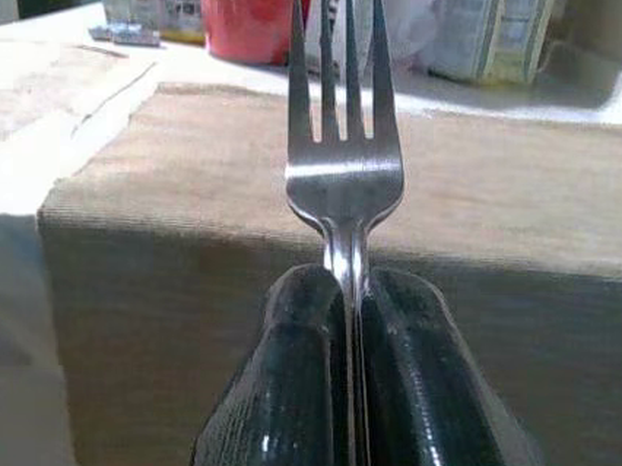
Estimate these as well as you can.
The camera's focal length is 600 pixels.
farther from lens, point 212,288 or point 450,86: Point 450,86
further back: point 24,269 or point 551,133: Point 551,133
depth reading for point 98,441: 251 millimetres
